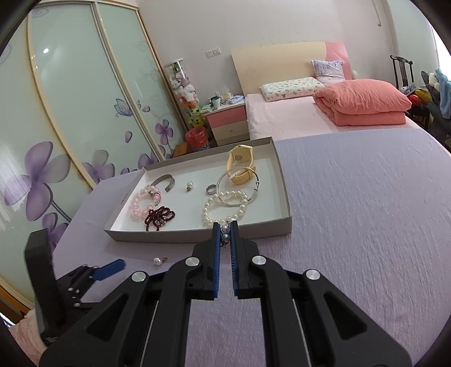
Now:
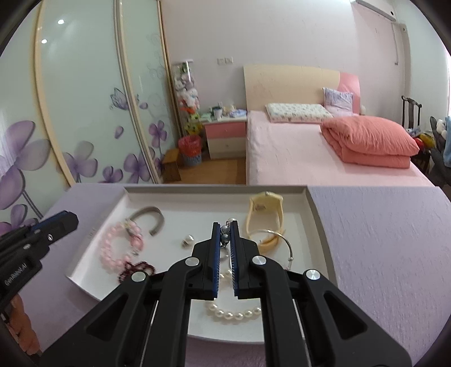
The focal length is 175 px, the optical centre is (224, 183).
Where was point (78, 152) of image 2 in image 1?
[95, 160]
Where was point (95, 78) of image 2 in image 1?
[97, 93]
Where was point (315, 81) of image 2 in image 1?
[302, 55]
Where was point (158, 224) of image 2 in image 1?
[171, 183]
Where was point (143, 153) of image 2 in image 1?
[154, 151]
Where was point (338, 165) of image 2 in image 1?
[333, 129]
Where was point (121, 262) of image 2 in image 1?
[146, 211]
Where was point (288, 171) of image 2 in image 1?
hidden
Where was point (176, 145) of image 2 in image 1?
[183, 139]
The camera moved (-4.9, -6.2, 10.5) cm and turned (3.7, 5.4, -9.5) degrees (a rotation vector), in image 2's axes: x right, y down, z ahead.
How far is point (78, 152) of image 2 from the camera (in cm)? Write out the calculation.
Same point in image 1: (95, 160)
Lens distortion: too large to triangulate
Depth by eye ≈ 73.6 cm
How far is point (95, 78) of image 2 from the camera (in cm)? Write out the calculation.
Same point in image 1: (97, 93)
Lens distortion: too large to triangulate
Depth by eye ≈ 76.8 cm
